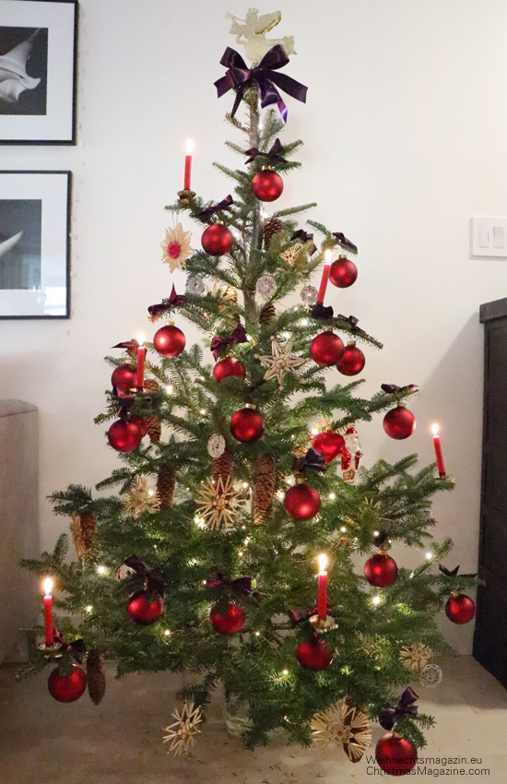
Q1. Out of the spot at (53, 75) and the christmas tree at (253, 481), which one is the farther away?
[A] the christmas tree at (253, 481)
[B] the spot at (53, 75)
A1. [B] the spot at (53, 75)

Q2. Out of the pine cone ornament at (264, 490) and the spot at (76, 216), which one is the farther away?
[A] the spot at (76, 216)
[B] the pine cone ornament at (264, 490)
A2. [A] the spot at (76, 216)

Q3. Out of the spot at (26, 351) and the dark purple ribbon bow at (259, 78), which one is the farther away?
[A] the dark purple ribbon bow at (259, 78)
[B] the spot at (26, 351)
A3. [B] the spot at (26, 351)

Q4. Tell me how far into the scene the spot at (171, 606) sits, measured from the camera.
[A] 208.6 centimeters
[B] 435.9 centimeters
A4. [A] 208.6 centimeters

